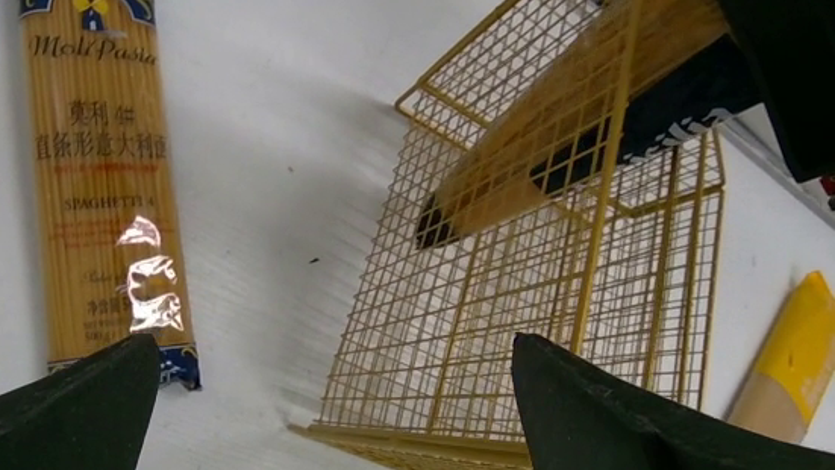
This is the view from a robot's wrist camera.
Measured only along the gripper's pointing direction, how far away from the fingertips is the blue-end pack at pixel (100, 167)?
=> 16.8 centimeters
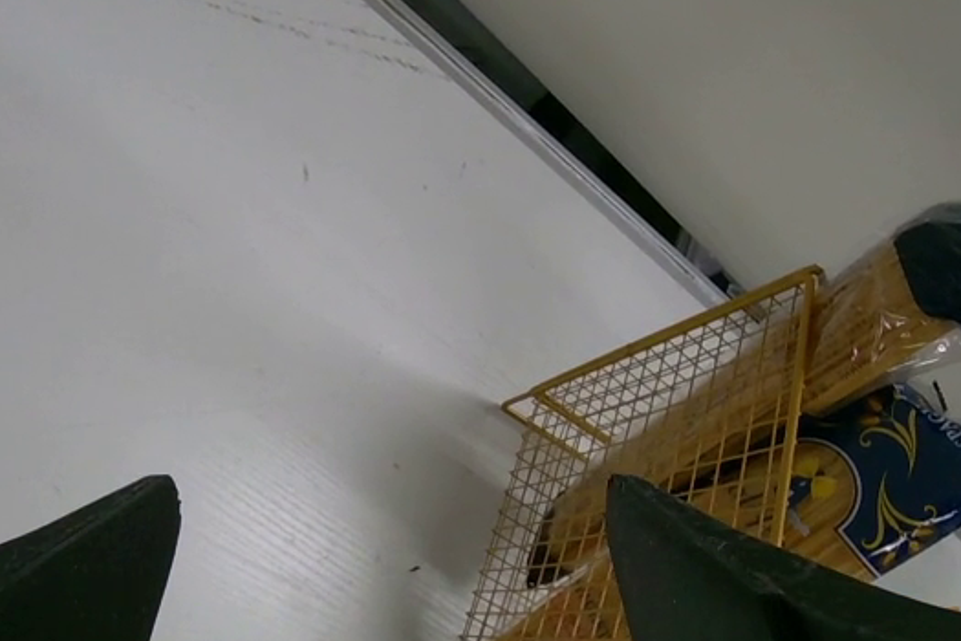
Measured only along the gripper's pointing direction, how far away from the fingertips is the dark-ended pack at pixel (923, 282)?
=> 11.4 centimeters
